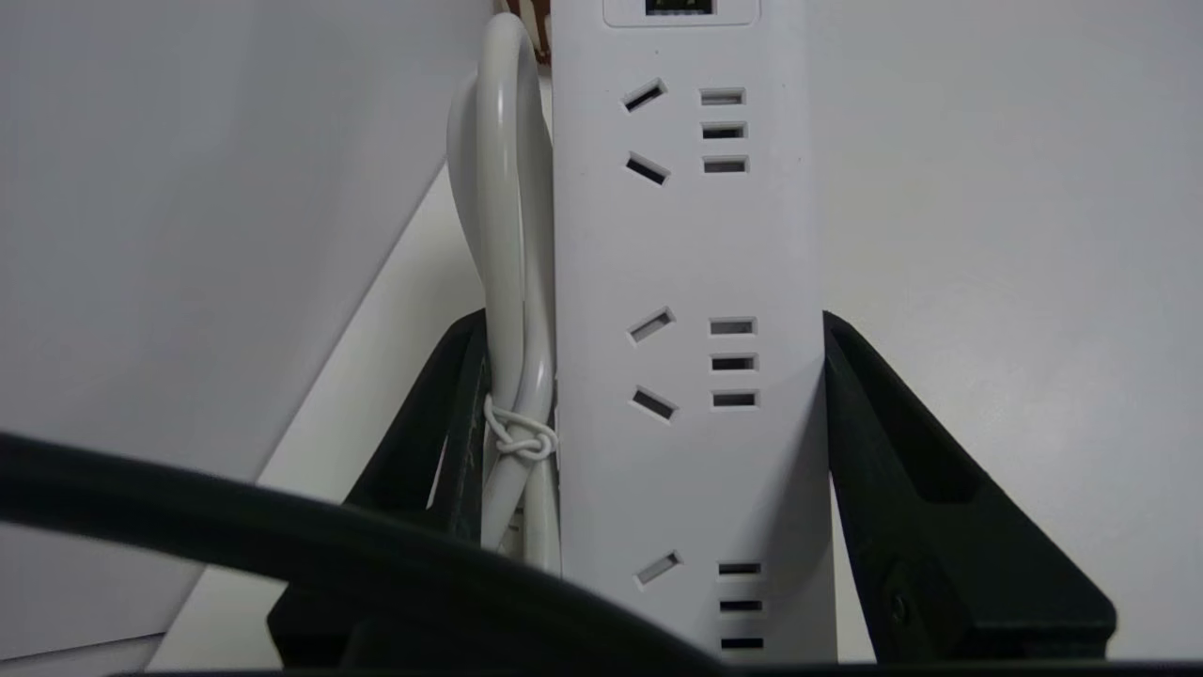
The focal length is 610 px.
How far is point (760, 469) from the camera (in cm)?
10.3
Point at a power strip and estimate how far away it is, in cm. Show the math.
Pixel: (695, 504)
Opposite edges: (557, 336), (822, 327)
Span in the image = sqrt((822 - 557)**2 + (336 - 327)**2) = 265 px
Physical span ~ 4.6 cm
Distance from the camera = focal length * physical span / span in the image = 610 * 4.6 / 265 = 10.6 cm
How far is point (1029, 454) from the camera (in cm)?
23.2
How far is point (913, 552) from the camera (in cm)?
7.6
